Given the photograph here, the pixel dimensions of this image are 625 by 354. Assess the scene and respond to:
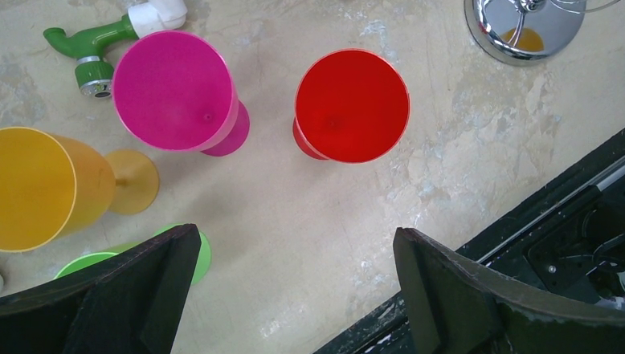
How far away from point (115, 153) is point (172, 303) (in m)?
0.33

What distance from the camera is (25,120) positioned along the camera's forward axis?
38.6 cm

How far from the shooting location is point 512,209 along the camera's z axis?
434 mm

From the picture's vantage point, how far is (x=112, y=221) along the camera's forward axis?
0.40 meters

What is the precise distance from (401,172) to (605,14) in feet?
1.11

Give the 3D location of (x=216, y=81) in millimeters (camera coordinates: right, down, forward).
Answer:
(-85, -84, 304)

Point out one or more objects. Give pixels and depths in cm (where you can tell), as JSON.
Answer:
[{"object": "red cup", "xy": [353, 105], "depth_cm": 32.3}, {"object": "yellow cup", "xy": [19, 188], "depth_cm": 27.3}, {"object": "green cup", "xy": [203, 258]}, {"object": "pink cup", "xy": [173, 90], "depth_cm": 29.9}]

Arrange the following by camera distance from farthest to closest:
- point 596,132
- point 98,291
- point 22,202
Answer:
point 596,132 > point 22,202 > point 98,291

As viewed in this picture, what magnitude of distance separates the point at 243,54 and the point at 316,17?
98mm

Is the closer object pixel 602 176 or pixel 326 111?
pixel 326 111

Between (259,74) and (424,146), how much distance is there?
0.22m

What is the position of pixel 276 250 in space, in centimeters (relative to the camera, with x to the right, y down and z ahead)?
(-4.3, 8.8, 41.2)

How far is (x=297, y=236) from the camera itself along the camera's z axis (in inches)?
16.28

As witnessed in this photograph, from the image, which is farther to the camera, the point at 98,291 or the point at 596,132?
the point at 596,132

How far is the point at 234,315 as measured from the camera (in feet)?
1.34

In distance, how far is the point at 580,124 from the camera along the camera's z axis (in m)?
0.44

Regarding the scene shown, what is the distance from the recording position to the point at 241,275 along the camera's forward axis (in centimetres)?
40.9

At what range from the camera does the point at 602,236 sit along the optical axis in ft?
1.30
